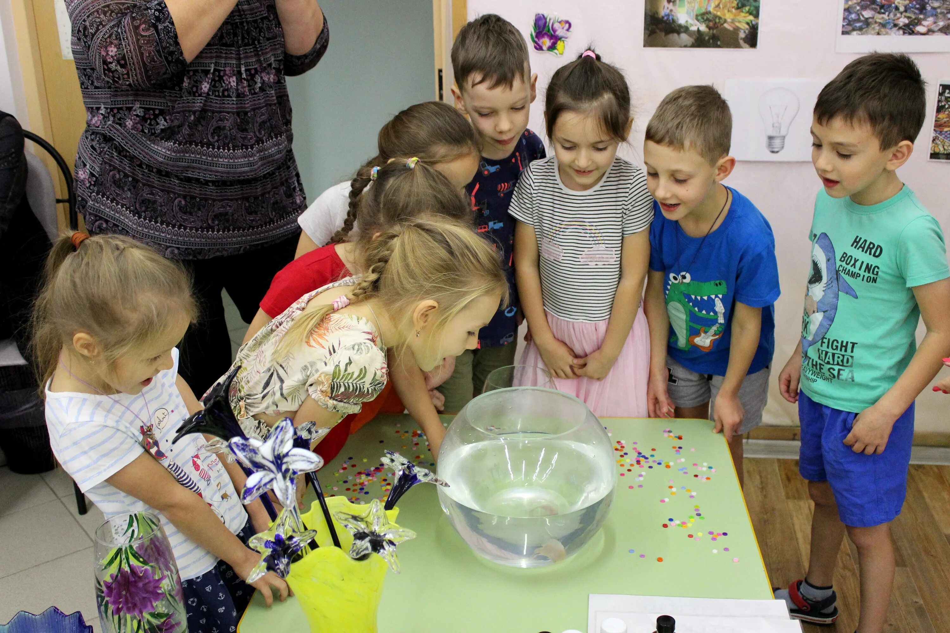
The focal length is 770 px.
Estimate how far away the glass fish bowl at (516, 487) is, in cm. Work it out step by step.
Edges: (526, 386), (526, 567)
Real size: about 24.5 cm
Size in pixels = 567 - 386 = 181 px
Distance from the camera = focal length * real size / size in pixels = 770 * 24.5 / 181 = 104.2 cm
